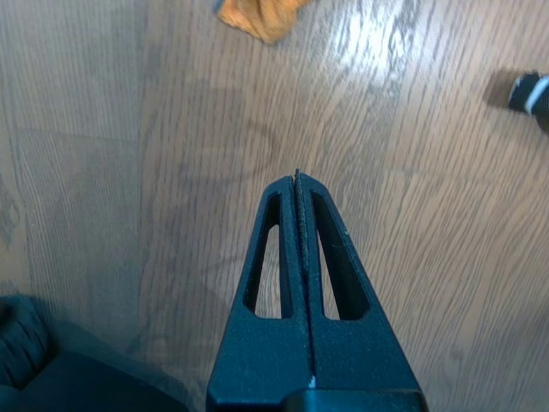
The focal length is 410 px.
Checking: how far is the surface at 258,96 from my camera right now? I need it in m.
about 0.394m

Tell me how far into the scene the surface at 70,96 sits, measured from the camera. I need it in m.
about 0.394m

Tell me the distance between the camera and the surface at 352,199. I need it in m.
about 0.432m

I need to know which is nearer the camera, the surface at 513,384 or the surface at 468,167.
the surface at 468,167

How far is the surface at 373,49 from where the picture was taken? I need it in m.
about 0.379m

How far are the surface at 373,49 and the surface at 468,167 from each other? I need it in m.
about 0.155m

